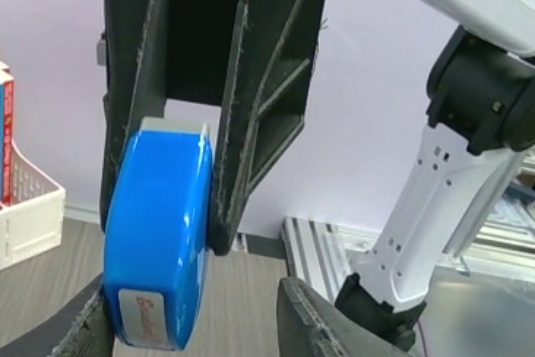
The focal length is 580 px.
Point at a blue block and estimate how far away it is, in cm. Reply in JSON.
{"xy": [157, 221], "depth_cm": 12.7}
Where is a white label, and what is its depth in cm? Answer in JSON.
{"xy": [141, 306], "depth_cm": 13.0}
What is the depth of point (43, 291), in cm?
68.9
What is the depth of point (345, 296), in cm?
63.3
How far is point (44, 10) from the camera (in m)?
0.752
